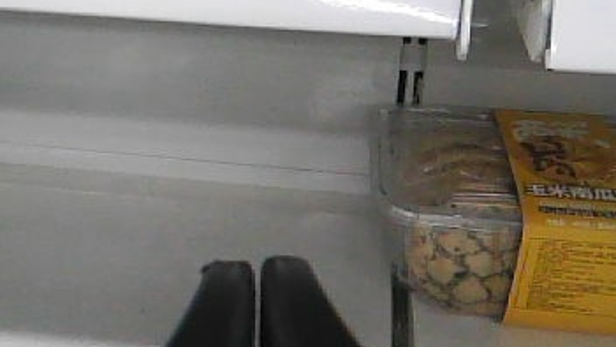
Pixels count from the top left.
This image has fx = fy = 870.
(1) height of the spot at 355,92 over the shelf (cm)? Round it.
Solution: 9 cm
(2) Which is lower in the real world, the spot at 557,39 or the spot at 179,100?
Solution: the spot at 179,100
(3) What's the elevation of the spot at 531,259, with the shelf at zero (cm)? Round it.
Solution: 6 cm
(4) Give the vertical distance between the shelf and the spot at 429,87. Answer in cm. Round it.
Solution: 10 cm
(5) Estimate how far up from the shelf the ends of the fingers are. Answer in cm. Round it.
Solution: 28 cm
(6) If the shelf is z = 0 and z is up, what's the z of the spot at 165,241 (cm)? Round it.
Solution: 0 cm
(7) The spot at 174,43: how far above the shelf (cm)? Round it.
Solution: 12 cm
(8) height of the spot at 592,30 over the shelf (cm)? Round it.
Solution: 28 cm
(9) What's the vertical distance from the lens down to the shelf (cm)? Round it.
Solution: 36 cm
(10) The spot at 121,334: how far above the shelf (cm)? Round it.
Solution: 0 cm
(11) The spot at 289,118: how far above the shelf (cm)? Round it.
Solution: 6 cm
